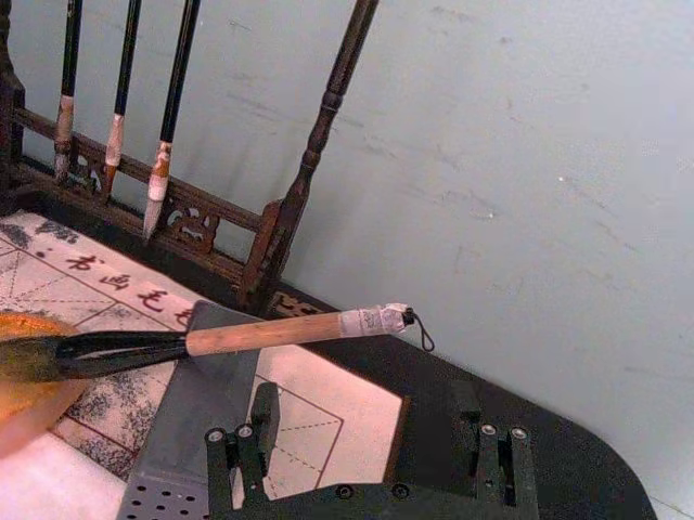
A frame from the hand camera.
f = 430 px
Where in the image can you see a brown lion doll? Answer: can't see any brown lion doll
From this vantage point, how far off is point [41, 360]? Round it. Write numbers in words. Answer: twenty-three centimetres
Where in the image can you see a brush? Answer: [271, 332]
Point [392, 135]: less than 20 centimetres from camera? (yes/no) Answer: no
